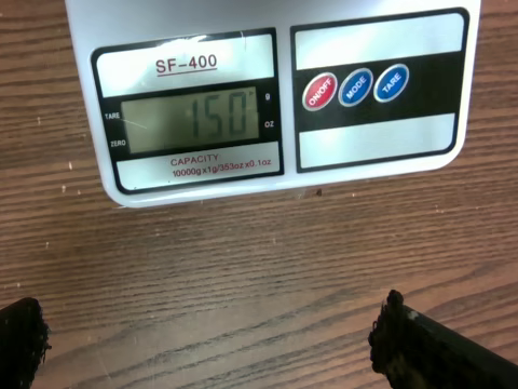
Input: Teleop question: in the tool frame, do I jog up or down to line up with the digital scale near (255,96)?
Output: Up.
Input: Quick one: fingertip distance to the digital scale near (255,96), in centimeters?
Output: Around 8.3 cm.
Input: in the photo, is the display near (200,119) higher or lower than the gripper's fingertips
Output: Higher.
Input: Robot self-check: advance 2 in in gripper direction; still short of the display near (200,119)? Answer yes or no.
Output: Yes.
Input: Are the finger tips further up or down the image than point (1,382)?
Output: Up.
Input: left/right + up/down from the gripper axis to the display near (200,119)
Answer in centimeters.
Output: 0.6 cm left and 3.9 cm up.
